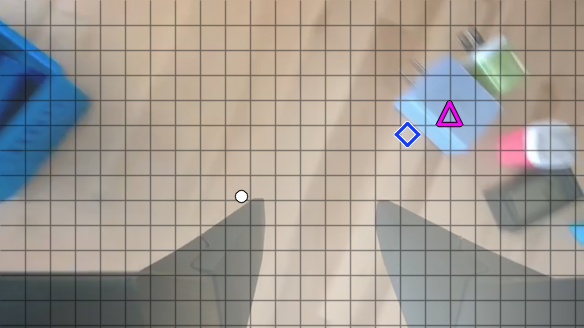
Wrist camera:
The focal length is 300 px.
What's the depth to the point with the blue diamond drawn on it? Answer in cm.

22.8 centimeters

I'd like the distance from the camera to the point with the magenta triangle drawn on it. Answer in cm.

20.2 centimeters

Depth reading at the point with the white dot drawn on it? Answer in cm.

21.7 centimeters

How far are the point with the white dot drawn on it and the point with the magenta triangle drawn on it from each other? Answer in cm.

15.8 centimeters

